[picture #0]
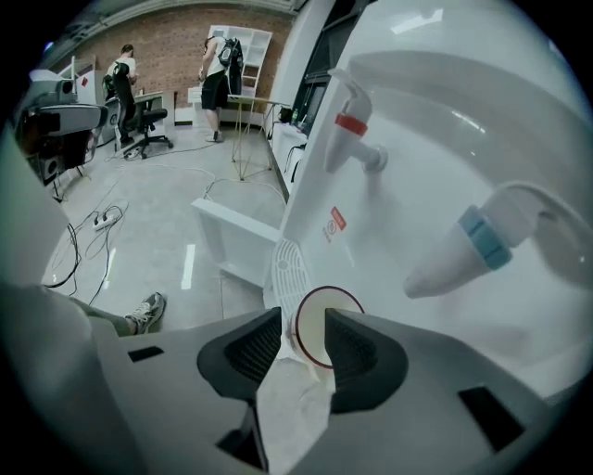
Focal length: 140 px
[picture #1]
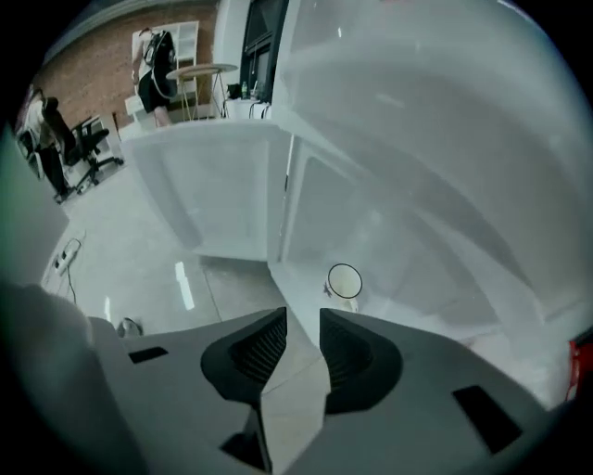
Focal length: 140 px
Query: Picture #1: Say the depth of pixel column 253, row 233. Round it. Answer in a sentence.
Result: Pixel column 253, row 233 has a depth from the camera of 0.32 m.
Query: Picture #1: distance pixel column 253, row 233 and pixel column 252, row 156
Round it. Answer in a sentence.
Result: The vector from pixel column 253, row 233 to pixel column 252, row 156 has a length of 0.18 m.
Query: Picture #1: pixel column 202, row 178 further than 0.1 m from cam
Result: yes
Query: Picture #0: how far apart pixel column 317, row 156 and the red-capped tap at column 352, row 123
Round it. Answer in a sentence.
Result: The distance separating pixel column 317, row 156 and the red-capped tap at column 352, row 123 is roughly 0.09 m.
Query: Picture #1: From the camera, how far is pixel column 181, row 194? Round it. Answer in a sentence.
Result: Along the camera's viewing axis, pixel column 181, row 194 is 0.24 m out.
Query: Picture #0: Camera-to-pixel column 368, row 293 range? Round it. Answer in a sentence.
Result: In camera coordinates, pixel column 368, row 293 has a depth of 0.13 m.
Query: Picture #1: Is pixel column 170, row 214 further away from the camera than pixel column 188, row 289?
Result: no
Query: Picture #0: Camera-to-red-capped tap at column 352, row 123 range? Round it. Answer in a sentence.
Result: From the look of it, the red-capped tap at column 352, row 123 is 0.08 m from the camera.
